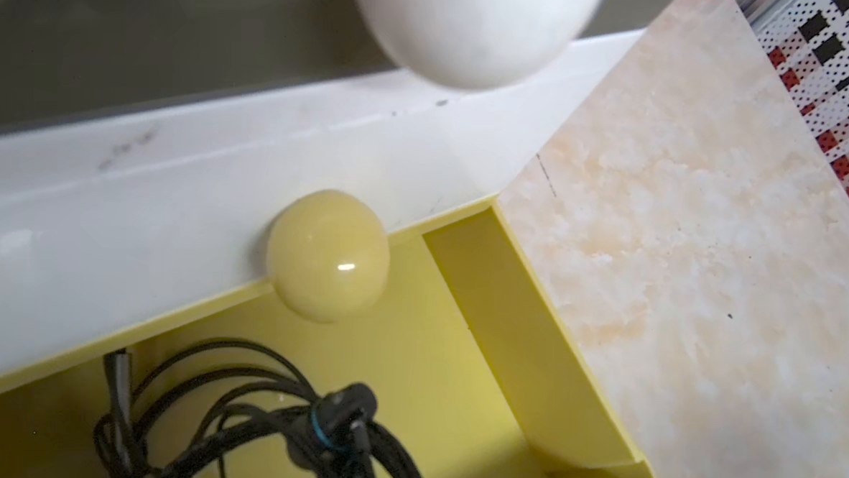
Question: I'd like to know the width of the yellow knob at (329, 242).
a: 6.2 centimetres
b: 2.7 centimetres
c: 9.3 centimetres
d: 4.1 centimetres
Answer: b

Question: Would you say the yellow drawer at (462, 353) or the yellow knob at (329, 242) is farther from the camera?
a: the yellow knob
b: the yellow drawer
Answer: b

Question: How far is the yellow drawer at (462, 353) away from the yellow knob at (329, 242)?
a: 8.1 centimetres
b: 14.5 centimetres
Answer: b

